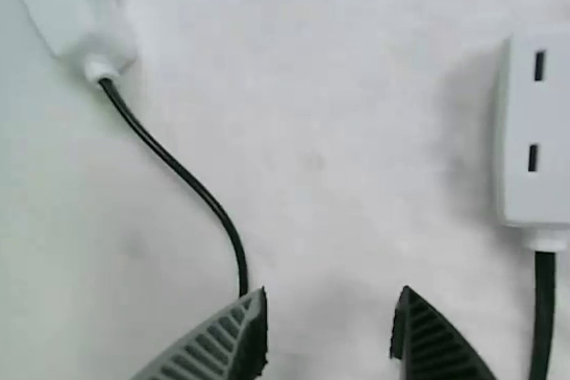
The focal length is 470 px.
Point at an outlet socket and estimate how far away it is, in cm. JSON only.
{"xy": [561, 127], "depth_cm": 12.8}
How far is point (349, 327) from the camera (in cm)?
16.1
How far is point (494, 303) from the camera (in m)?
0.147
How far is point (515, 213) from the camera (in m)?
0.134
